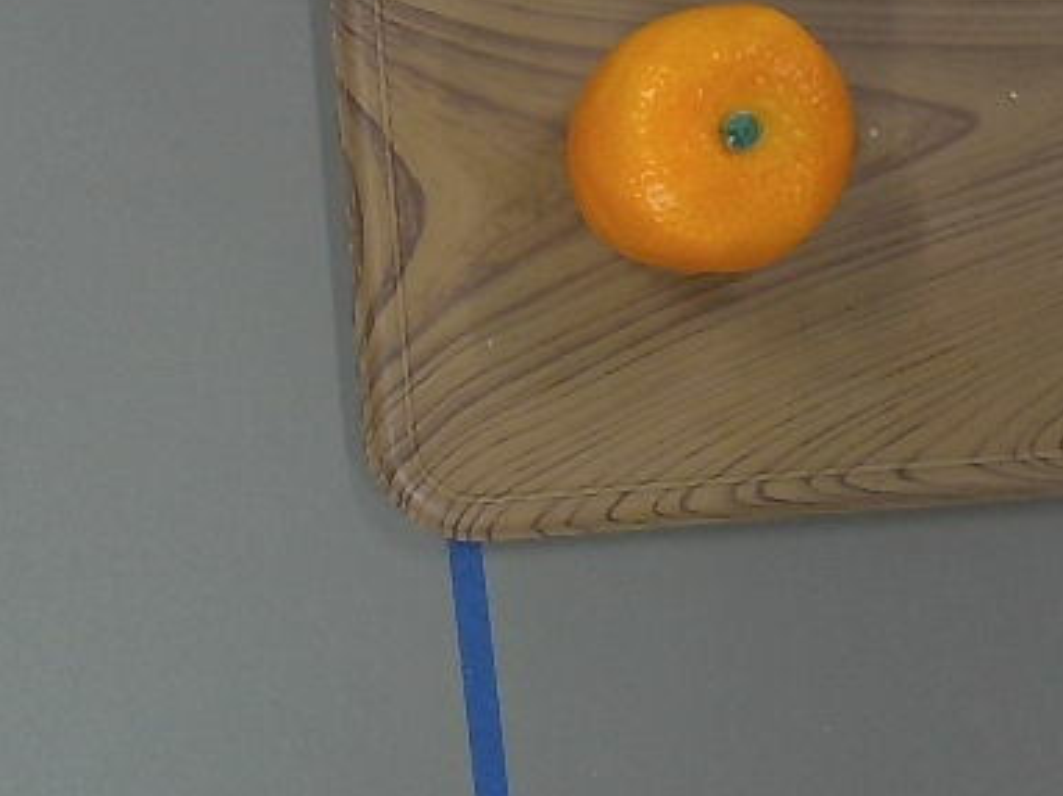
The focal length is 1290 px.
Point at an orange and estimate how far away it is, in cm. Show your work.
Pixel: (709, 156)
Edge pixels: (566, 146), (854, 131)
Size in the image = sqrt((854 - 566)**2 + (146 - 131)**2) = 288 px
Real size ~ 7.2 cm
Distance = focal length * real size / size in the image = 1290 * 7.2 / 288 = 32.2 cm
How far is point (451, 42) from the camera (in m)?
0.374
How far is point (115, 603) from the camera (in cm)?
38.4
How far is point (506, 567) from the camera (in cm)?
38.3
